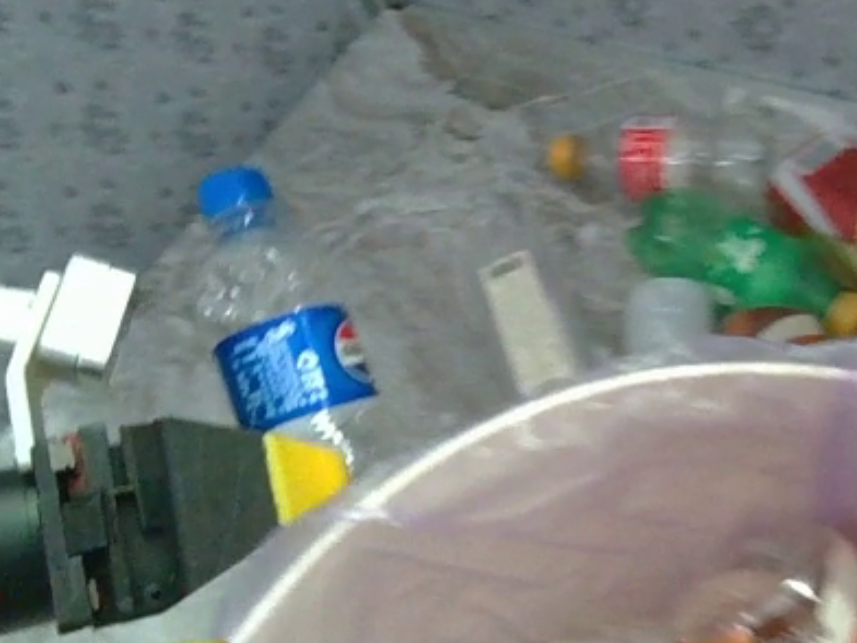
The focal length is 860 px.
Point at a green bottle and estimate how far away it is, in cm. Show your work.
Pixel: (689, 235)
Endpoints: (734, 307), (770, 229)
Size in pixels = sqrt((770 - 734)**2 + (307 - 229)**2) = 86 px
Physical size ~ 5.2 cm
Distance = focal length * physical size / size in pixels = 860 * 5.2 / 86 = 52.0 cm
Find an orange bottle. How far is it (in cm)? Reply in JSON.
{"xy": [777, 633], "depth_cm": 21.8}
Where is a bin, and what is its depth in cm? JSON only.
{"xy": [394, 622], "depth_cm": 24.2}
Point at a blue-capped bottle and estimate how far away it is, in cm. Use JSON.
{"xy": [296, 375], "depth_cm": 32.9}
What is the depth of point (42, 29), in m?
0.662
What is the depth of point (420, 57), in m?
0.800
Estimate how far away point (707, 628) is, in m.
0.233
